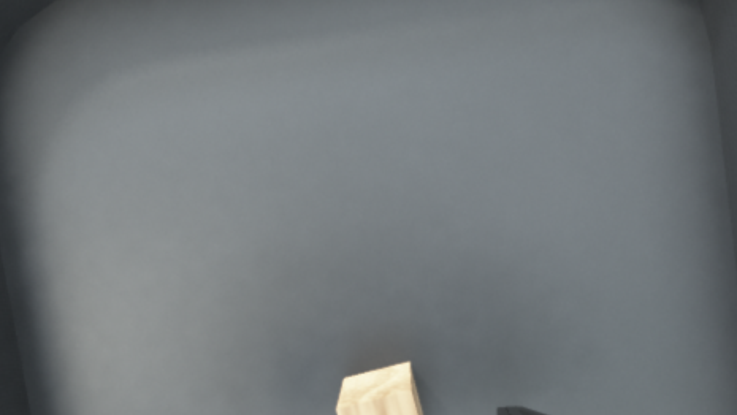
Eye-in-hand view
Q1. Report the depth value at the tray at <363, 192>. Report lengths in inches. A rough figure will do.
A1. 6 inches

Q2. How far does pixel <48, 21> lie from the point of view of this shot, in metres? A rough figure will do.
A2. 0.16 metres

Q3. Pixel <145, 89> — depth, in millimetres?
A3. 158 millimetres

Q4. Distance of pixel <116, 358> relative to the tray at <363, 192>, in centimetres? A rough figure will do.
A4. 9 centimetres

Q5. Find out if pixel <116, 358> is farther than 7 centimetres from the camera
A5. Yes

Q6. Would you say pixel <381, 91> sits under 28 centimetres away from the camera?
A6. Yes

